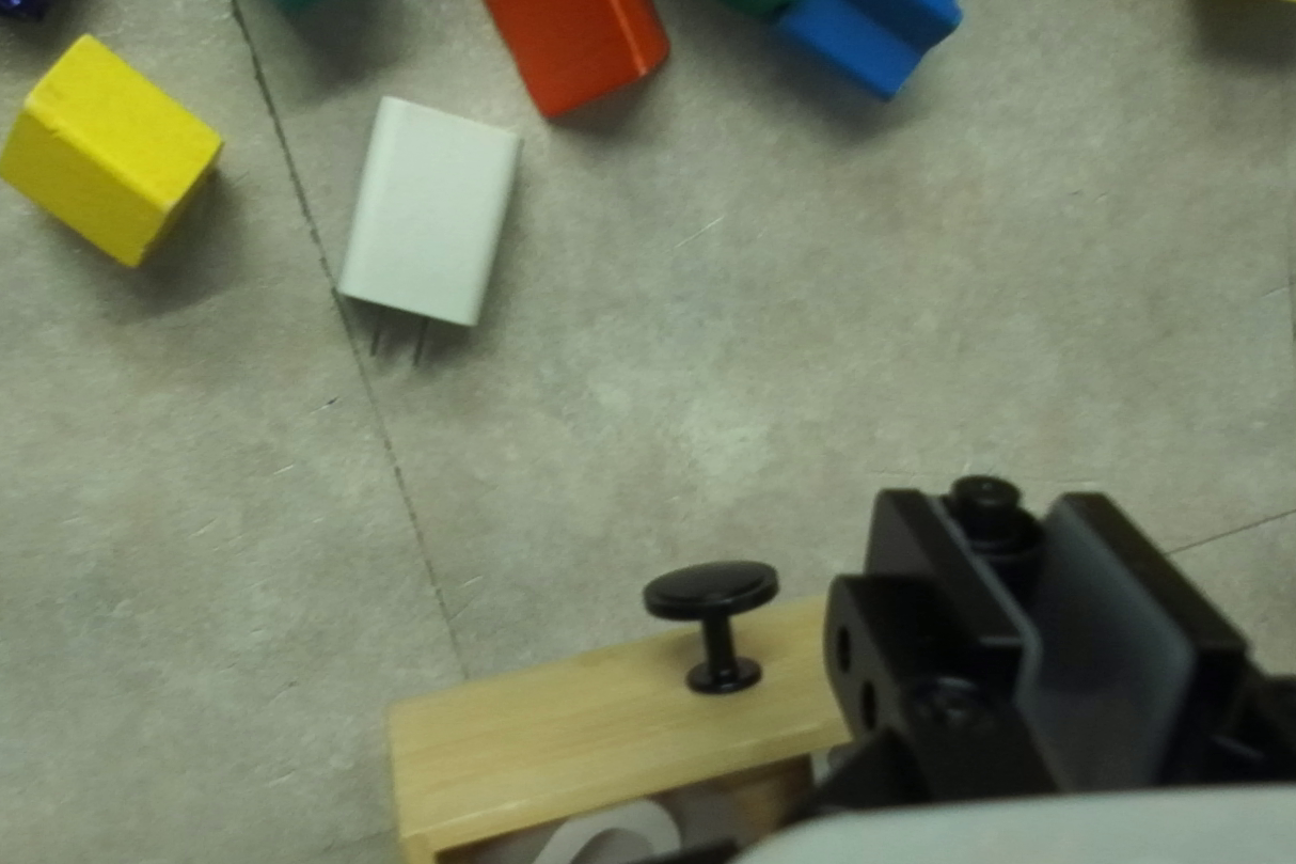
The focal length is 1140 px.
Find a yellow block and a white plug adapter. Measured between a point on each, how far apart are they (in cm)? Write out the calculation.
Yellow block: pixel (112, 152), depth ≈ 27.5 cm
White plug adapter: pixel (431, 214), depth ≈ 30.5 cm
Difference across the image ≈ 7.4 cm
Depth difference = 30.5 - 27.5 = 3.0 cm
Straight-line distance = sqrt(difference across the image^2 + depth difference^2) = sqrt(7.4^2 + 3.0^2) = 8.0 cm
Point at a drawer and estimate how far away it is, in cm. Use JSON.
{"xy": [596, 726], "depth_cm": 25.4}
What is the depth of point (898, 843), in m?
0.079
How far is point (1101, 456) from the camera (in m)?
0.392
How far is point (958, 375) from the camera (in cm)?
37.4
